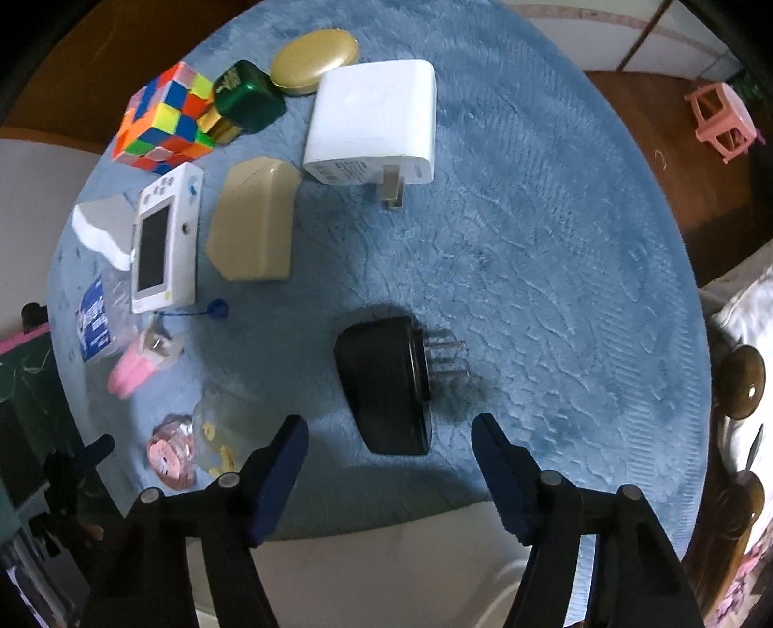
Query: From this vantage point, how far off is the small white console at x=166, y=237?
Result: Its depth is about 0.128 metres.
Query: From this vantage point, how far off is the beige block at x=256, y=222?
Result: Its depth is about 0.116 metres.
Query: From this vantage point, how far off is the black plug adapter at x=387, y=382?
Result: Its depth is about 0.113 metres.
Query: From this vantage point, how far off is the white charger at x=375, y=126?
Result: Its depth is about 0.091 metres.
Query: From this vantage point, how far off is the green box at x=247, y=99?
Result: Its depth is about 0.103 metres.
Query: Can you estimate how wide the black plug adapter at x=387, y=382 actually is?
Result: Around 0.035 metres across.
